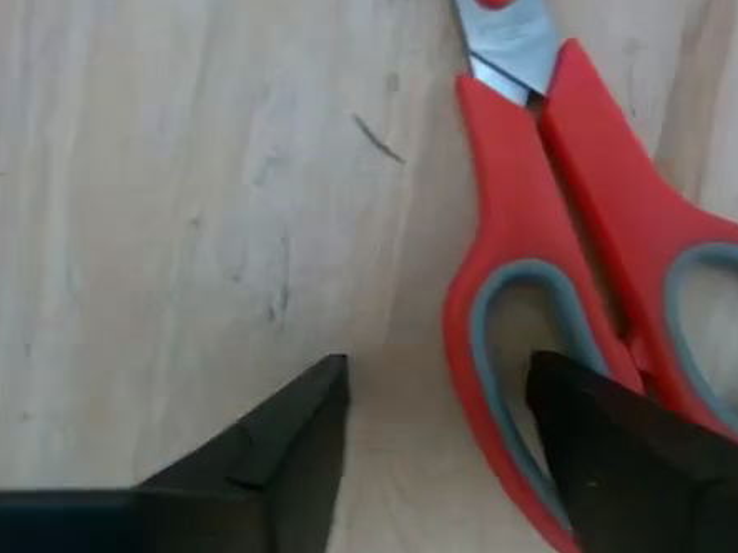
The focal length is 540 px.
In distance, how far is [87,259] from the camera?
0.100 meters

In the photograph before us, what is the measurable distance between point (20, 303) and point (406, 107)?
80mm

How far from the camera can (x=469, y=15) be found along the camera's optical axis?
0.090 meters

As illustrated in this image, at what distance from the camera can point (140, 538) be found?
36 mm

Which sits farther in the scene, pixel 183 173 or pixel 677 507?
pixel 183 173

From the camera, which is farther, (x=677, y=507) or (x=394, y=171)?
(x=394, y=171)

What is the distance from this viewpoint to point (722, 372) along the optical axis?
0.094 metres

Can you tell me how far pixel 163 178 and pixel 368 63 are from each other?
4.2 cm

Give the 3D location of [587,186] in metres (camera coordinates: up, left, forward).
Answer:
(0.015, -0.036, 0.088)

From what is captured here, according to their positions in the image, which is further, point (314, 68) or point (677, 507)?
point (314, 68)

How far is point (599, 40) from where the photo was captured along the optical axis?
9.1 centimetres

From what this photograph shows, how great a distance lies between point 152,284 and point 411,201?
0.050 meters

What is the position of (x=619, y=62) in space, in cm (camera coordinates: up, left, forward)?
(3.7, -4.3, 9.1)

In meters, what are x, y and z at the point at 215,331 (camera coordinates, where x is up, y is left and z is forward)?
(-0.010, 0.028, 0.100)

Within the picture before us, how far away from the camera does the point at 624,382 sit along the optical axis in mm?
89

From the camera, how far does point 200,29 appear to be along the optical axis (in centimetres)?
9.5

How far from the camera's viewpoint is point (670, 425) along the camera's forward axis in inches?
2.77

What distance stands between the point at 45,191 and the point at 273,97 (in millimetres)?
46

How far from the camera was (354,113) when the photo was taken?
0.095 meters

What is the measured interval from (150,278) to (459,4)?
7.3cm
